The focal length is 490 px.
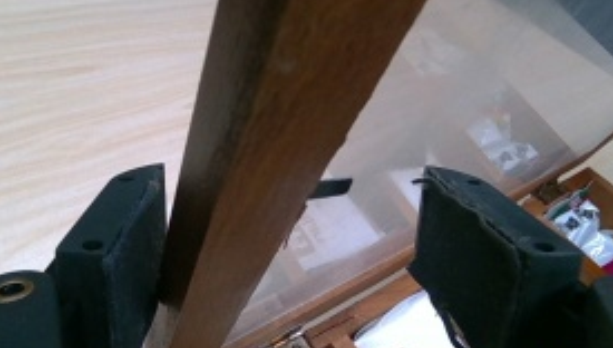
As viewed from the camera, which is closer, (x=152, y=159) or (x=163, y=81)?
(x=152, y=159)

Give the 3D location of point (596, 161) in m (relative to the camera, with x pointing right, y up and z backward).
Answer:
(0.217, 0.009, -0.389)

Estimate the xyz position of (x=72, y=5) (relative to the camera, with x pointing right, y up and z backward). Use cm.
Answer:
(-17.2, 12.4, -33.9)

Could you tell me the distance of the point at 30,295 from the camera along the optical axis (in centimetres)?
5.8

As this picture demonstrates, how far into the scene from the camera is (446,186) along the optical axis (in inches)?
3.67

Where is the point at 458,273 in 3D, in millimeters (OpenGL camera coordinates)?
(26, -17, -88)

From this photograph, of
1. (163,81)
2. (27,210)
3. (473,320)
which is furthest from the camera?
(163,81)

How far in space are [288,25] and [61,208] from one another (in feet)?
0.709

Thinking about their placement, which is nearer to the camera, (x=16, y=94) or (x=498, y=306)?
(x=498, y=306)

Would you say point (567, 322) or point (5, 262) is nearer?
point (567, 322)

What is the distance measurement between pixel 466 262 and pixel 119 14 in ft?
1.113

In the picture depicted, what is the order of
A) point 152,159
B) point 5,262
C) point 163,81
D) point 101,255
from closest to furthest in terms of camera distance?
1. point 101,255
2. point 5,262
3. point 152,159
4. point 163,81

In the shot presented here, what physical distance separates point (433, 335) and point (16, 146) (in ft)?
0.727

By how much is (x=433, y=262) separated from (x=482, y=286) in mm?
15

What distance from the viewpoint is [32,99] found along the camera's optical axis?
0.873 ft

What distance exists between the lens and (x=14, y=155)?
236mm

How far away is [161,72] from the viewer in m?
0.316

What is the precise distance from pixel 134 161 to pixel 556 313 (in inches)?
8.90

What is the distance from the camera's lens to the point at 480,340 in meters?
0.081

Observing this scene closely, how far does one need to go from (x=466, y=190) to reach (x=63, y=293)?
7.0cm

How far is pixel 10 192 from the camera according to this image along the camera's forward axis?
0.220m

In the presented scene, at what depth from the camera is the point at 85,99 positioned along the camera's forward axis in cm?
27.8

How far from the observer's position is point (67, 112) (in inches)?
10.53
